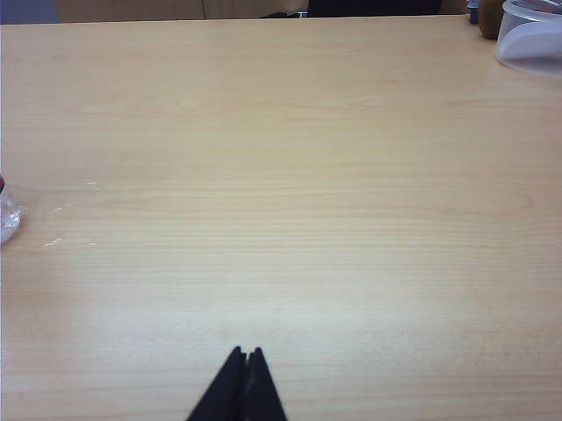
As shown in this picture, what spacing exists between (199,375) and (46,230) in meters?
0.183

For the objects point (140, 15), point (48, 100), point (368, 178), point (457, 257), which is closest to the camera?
point (457, 257)

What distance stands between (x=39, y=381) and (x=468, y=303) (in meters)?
0.247

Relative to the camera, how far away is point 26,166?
38.3cm

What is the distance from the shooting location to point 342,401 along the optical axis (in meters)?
0.200

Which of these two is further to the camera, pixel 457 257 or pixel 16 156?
pixel 16 156

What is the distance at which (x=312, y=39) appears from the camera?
69.7 centimetres

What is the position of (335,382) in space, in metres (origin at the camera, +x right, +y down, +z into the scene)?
(0.025, 0.090, 0.208)

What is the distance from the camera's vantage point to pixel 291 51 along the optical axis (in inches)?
25.60

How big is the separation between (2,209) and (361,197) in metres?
0.279

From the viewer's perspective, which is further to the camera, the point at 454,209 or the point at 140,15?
the point at 140,15

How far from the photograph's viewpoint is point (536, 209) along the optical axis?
321 millimetres

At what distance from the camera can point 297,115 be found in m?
0.463

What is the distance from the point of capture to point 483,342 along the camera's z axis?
22.6 cm

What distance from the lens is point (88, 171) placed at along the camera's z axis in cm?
37.4

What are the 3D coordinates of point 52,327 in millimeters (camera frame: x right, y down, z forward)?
(-138, 70, 237)

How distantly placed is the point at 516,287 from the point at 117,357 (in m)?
0.245

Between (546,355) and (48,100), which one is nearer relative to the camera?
(546,355)

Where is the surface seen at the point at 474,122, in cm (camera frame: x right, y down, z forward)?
(20.9, -9.6, 44.4)

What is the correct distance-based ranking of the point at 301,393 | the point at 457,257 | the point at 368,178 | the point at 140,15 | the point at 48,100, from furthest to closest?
the point at 140,15
the point at 48,100
the point at 368,178
the point at 457,257
the point at 301,393

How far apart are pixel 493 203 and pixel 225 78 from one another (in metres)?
0.387

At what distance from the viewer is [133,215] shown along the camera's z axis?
32.1cm

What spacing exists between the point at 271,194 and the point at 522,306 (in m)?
0.196
